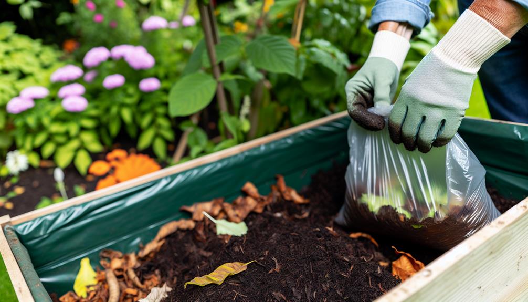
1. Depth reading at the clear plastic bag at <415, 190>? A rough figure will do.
Approx. 28 inches.
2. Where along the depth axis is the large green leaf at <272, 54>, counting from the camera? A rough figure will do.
Approx. 37 inches.
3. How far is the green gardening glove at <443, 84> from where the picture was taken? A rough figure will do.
Approx. 25 inches.
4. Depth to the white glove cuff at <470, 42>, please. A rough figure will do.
Approx. 24 inches.
